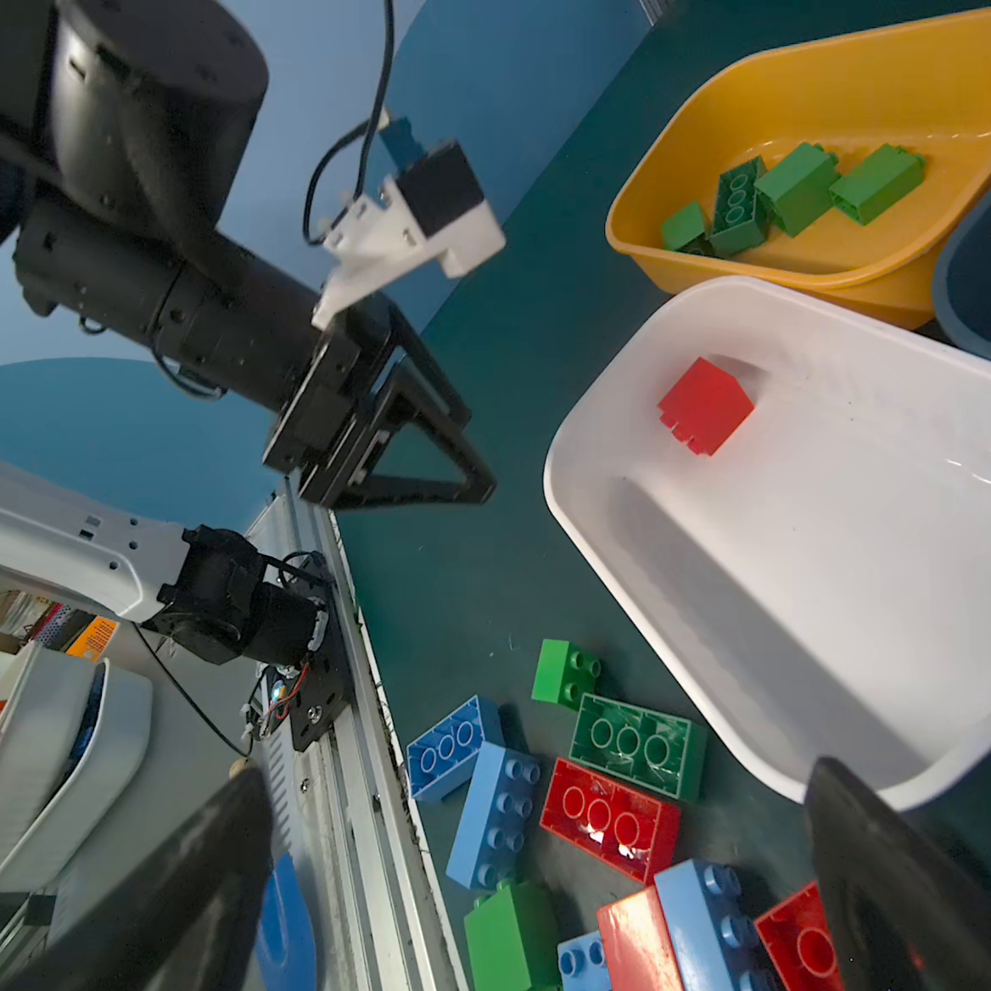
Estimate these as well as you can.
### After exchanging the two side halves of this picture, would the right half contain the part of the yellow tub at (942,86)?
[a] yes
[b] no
b

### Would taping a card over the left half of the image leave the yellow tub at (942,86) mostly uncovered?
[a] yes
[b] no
a

